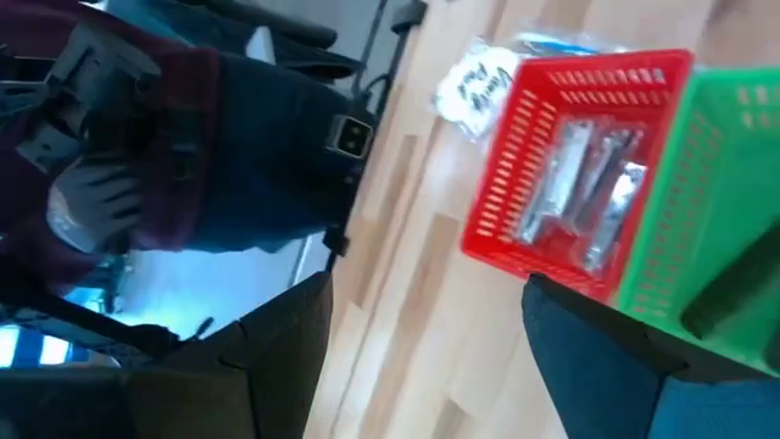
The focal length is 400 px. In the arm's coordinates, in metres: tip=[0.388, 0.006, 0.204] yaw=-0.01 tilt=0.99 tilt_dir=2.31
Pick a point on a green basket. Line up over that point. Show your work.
Green basket: pixel (713, 201)
Where the gripper would land: (647, 320)
Error right in the image ≈ 0.046 m
Error up in the image ≈ 0.068 m
Image right, in the arm's axes = (cos(yaw), sin(yaw)) = (cos(-0.01), sin(-0.01)) = (1.000, -0.010)
Image up, in the arm's axes = (-sin(yaw), cos(yaw)) = (0.010, 1.000)
Move = error right × image right + error up × image up = 0.046 × (1.000, -0.010) + 0.068 × (0.010, 1.000) = (0.047, 0.068) m
Target = tip + move = (0.388, 0.006) + (0.047, 0.068) = (0.435, 0.074) m
Length of the move = √(0.047² + 0.068²) = 0.083 m
Lined up before moving (within 0.02 m)? 0.083 ≥ 0.02, so no
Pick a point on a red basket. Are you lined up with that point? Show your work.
Red basket: pixel (624, 85)
Where the gripper would land: (647, 320)
Error right in the image ≈ 0.019 m (measured in the arm's xy plane; from this camera angle, the point appears left of the landing spot)
Error up in the image ≈ 0.150 m
Image right, in the arm's axes = (cos(yaw), sin(yaw)) = (cos(-0.01), sin(-0.01)) = (1.000, -0.010)
Image up, in the arm's axes = (-sin(yaw), cos(yaw)) = (0.010, 1.000)
Move = error right × image right + error up × image up = 0.019 × (1.000, -0.010) + 0.150 × (0.010, 1.000) = (0.021, 0.150) m
Target = tip + move = (0.388, 0.006) + (0.021, 0.150) = (0.409, 0.156) m
Length of the move = √(0.021² + 0.150²) = 0.151 m
Lined up (within 0.02 m)? 0.151 ≥ 0.02, so no
